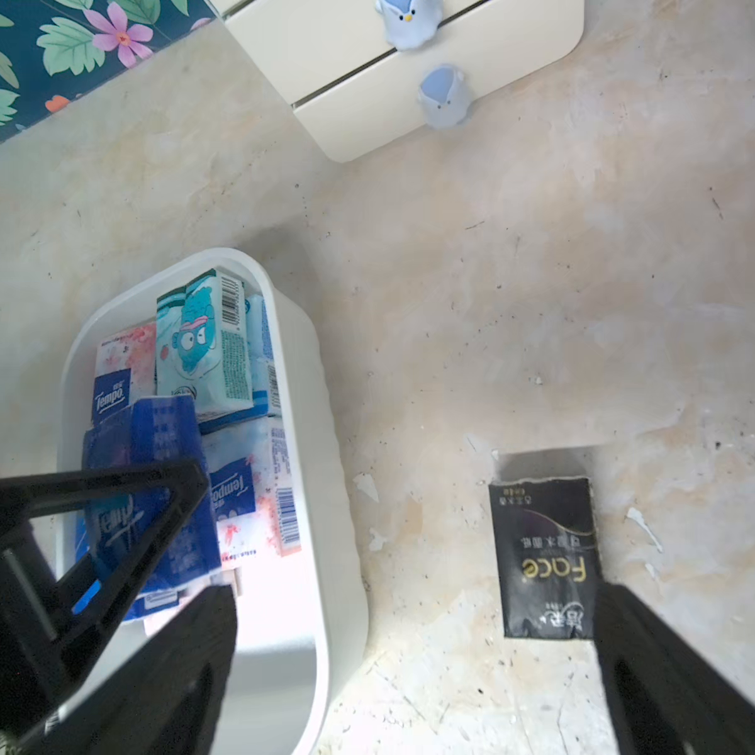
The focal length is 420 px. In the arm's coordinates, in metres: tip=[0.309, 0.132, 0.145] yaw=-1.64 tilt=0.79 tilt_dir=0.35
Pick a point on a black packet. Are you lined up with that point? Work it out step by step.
Black packet: pixel (543, 528)
Spot straight below the gripper: (489, 546)
Gap right in the image ≈ 0.025 m
Gap up in the image ≈ 0.010 m
Image right, in the arm's axes = (cos(yaw), sin(yaw)) = (cos(-1.64), sin(-1.64)) = (-0.069, -0.998)
Image up, in the arm's axes = (-sin(yaw), cos(yaw)) = (0.998, -0.069)
Move = gap right · image right + gap up · image up = 0.025 · (-0.069, -0.998) + 0.010 · (0.998, -0.069) = (0.008, -0.026) m
Target = tip + move = (0.309, 0.132) + (0.008, -0.026) = (0.317, 0.106) m
Length of the move = √(0.008² + (-0.026)²) = 0.027 m
Lined up (within 0.02 m)? 0.027 ≥ 0.02, so no
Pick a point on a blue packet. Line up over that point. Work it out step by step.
Blue packet: pixel (162, 426)
Spot straight below the gripper: (489, 546)
Gap right in the image ≈ -0.143 m
Gap up in the image ≈ 0.050 m
Image right, in the arm's axes = (cos(yaw), sin(yaw)) = (cos(-1.64), sin(-1.64)) = (-0.069, -0.998)
Image up, in the arm's axes = (-sin(yaw), cos(yaw)) = (0.998, -0.069)
Move = gap right · image right + gap up · image up = -0.143 · (-0.069, -0.998) + 0.050 · (0.998, -0.069) = (0.060, 0.139) m
Target = tip + move = (0.309, 0.132) + (0.060, 0.139) = (0.369, 0.271) m
Length of the move = √(0.060² + 0.139²) = 0.151 m
Already lined up (within 0.02 m)? 0.151 ≥ 0.02, so no
